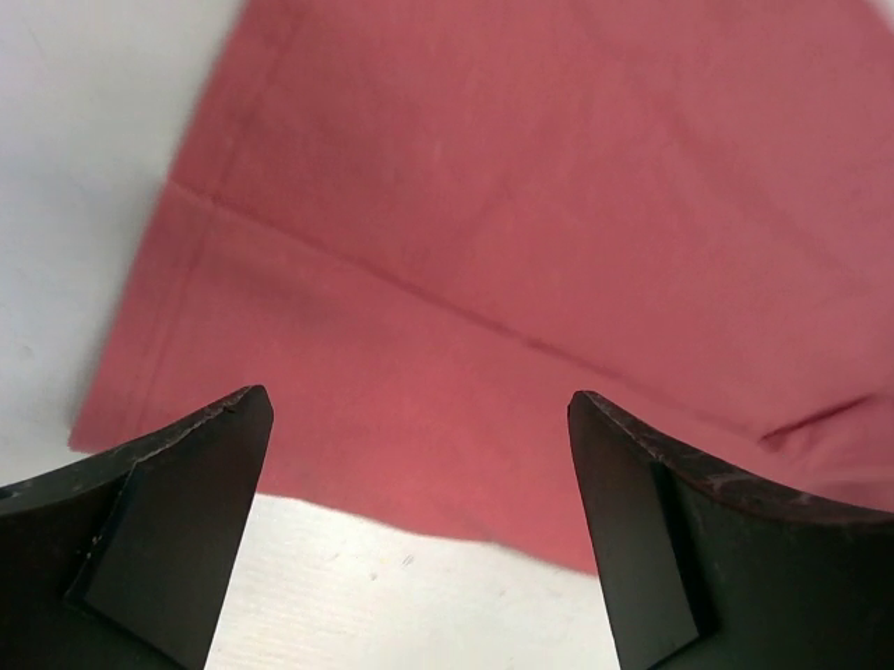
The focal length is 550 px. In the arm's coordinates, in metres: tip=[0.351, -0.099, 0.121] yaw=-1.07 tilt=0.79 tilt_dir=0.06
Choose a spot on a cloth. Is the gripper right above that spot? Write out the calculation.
Cloth: at (442, 217)
Where the gripper would land: (333, 337)
Gap right in the image: about 0.052 m
Gap up in the image: about 0.053 m
Image right, in the arm's axes = (cos(yaw), sin(yaw)) = (cos(-1.07), sin(-1.07)) = (0.480, -0.877)
Image up, in the arm's axes = (-sin(yaw), cos(yaw)) = (0.877, 0.480)
Move = gap right * image right + gap up * image up = 0.052 * (0.480, -0.877) + 0.053 * (0.877, 0.480) = (0.071, -0.020) m
Goal = tip + move = (0.351, -0.099) + (0.071, -0.020) = (0.422, -0.119) m
Distance to move = sqrt(0.071^2 + (-0.020)^2) = 0.074 m
Lined up (within 0.02 m)? 0.074 >= 0.02, so no
